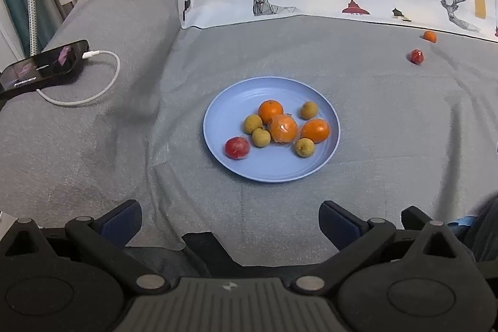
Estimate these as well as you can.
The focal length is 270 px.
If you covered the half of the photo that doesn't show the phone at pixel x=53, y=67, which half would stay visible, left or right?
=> left
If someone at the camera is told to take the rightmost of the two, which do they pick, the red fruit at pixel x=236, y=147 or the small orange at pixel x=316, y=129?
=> the small orange
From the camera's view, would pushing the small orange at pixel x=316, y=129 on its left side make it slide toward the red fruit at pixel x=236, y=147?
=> no
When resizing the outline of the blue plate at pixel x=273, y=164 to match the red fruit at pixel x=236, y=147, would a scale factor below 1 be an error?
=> no
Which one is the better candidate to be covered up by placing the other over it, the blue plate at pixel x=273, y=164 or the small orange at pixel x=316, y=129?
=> the small orange
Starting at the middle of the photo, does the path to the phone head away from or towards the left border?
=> towards
